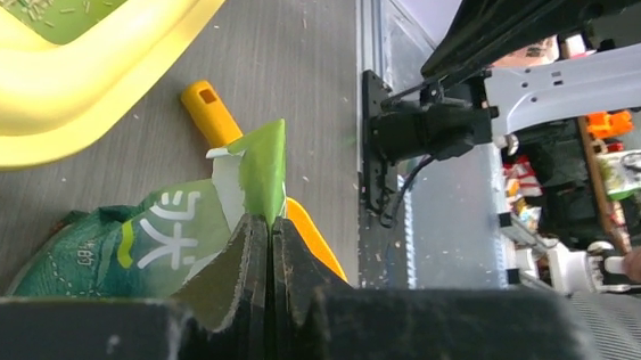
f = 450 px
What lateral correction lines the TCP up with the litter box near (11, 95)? Approximately 9.4 centimeters left.
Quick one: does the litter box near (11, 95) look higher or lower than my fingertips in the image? The litter box near (11, 95) is higher in the image.
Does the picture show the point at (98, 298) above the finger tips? No.
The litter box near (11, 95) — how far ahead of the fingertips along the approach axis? About 4.5 centimeters.
